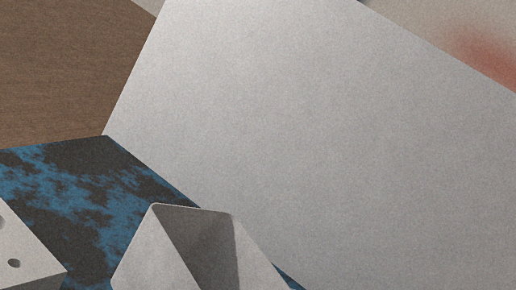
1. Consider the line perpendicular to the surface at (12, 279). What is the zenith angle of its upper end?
0 degrees.
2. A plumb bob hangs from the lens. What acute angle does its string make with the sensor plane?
18 degrees.
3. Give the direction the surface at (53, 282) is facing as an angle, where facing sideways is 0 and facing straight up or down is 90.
0 degrees.
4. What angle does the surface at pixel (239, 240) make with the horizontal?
90 degrees.
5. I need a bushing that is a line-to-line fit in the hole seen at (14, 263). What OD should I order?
2 centimetres.
